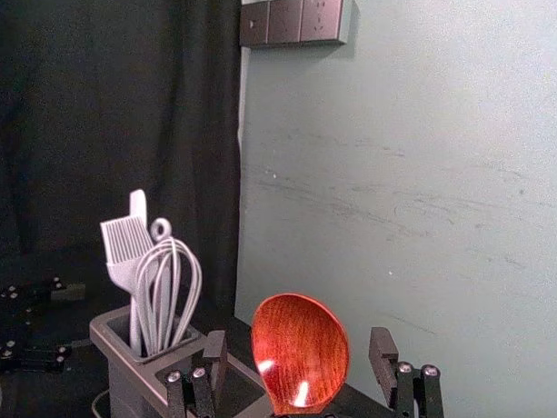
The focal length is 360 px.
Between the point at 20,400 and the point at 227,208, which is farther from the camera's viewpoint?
the point at 227,208

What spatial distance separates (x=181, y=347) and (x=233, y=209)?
0.67m

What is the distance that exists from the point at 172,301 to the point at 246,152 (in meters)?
0.69

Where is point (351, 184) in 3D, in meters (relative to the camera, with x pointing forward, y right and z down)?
(0.747, 0.151, -0.052)

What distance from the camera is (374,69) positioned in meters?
0.68

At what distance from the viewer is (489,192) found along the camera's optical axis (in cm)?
59.2

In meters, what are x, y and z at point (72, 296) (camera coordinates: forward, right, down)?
(0.402, -0.235, 0.100)

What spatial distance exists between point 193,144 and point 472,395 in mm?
783

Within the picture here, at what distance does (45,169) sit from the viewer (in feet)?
2.30

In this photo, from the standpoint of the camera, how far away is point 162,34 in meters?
0.75

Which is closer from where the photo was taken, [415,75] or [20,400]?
[20,400]

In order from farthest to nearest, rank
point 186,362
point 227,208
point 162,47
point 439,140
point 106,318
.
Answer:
point 227,208 → point 162,47 → point 439,140 → point 106,318 → point 186,362

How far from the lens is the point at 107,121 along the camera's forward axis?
2.436 ft

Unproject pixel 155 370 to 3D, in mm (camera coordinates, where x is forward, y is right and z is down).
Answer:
(234, -81, 107)

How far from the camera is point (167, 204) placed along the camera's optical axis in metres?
0.89

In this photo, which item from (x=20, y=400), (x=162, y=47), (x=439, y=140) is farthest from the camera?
(x=162, y=47)

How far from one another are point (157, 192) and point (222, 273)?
0.901 feet

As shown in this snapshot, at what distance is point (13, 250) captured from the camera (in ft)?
2.31

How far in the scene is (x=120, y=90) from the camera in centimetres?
73.7

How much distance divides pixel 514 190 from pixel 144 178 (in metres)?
0.74

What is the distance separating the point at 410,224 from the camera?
2.244ft

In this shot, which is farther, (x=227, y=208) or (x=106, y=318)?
(x=227, y=208)

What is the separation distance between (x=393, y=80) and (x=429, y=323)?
0.47 metres
